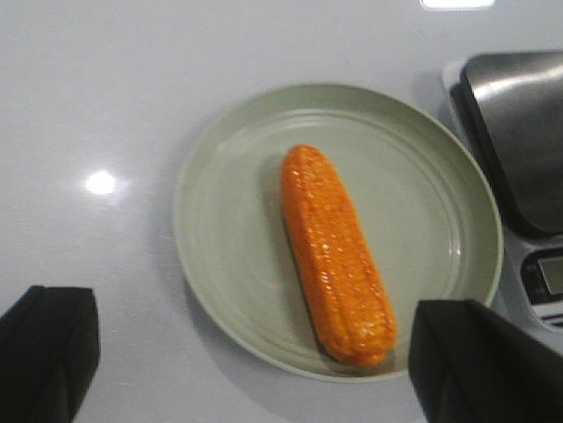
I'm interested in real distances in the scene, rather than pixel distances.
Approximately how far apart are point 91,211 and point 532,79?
1.010ft

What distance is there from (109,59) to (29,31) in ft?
0.203

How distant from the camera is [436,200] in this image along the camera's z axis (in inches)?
14.23

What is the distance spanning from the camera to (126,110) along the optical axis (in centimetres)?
37.1

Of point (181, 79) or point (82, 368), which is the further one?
point (181, 79)

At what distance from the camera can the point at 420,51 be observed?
43.4cm

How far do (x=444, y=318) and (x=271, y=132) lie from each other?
0.276 m

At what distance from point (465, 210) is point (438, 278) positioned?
0.049m

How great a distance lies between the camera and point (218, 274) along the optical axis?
317 mm

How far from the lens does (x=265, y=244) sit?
0.334 meters

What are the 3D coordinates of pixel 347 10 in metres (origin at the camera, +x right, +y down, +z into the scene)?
(0.053, -0.163, 0.443)

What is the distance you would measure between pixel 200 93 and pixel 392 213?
0.519 feet

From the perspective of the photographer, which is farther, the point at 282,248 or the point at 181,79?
the point at 181,79

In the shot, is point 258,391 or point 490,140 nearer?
point 258,391

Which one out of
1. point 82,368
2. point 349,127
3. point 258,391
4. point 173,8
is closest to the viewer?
point 82,368

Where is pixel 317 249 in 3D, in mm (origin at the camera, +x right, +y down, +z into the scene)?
(20, 21, 301)

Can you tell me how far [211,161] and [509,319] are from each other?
8.23 inches

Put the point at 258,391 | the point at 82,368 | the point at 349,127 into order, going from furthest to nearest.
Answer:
1. the point at 349,127
2. the point at 258,391
3. the point at 82,368

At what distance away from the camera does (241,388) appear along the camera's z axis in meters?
0.304

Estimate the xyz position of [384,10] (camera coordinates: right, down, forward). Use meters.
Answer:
(0.084, -0.165, 0.449)

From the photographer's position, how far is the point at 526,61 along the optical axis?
0.389m

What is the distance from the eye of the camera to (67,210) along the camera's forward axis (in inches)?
13.13

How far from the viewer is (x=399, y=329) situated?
0.320 m
